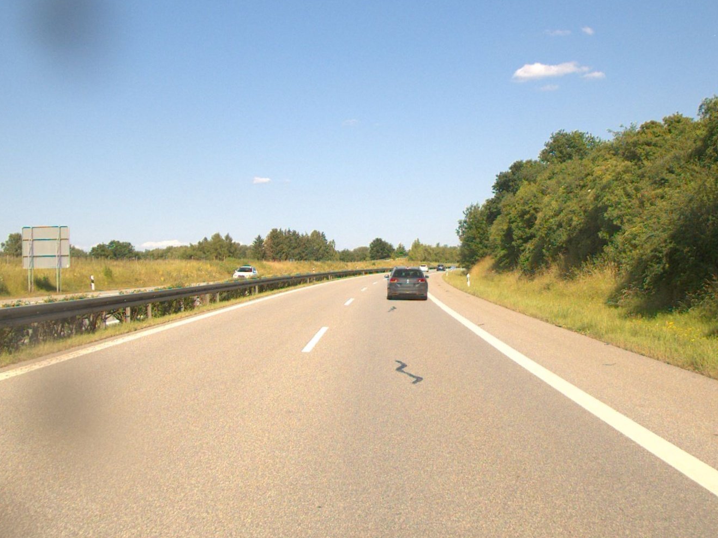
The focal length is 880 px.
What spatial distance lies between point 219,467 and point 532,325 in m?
17.0

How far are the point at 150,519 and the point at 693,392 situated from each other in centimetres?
758

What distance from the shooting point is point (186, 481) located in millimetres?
6272

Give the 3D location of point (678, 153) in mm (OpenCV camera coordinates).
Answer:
(12171, -4181, 33166)

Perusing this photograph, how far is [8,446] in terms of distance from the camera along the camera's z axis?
741 cm

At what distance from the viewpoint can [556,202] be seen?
167 feet

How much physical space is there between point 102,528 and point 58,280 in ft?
200

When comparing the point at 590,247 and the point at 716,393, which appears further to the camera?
the point at 590,247

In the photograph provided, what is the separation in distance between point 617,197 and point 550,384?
28193 mm

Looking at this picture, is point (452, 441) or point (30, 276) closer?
point (452, 441)

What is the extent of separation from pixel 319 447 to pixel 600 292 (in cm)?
3029

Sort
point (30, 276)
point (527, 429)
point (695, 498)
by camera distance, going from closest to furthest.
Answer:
point (695, 498) < point (527, 429) < point (30, 276)

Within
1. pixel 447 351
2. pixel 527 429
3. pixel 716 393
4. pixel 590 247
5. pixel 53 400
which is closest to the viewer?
pixel 527 429

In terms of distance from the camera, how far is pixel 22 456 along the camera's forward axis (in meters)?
6.98

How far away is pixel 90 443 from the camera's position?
24.8 ft

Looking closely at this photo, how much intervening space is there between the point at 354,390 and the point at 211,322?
40.4ft

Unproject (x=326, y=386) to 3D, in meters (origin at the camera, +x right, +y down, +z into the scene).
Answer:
(-0.41, 1.40, 11.07)

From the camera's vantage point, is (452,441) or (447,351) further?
(447,351)

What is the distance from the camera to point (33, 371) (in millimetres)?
12512

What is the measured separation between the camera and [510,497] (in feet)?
19.2

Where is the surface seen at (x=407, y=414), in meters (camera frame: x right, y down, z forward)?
(0.50, 1.44, 9.14)

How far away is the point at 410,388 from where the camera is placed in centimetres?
1110

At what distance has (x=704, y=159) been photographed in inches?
1275
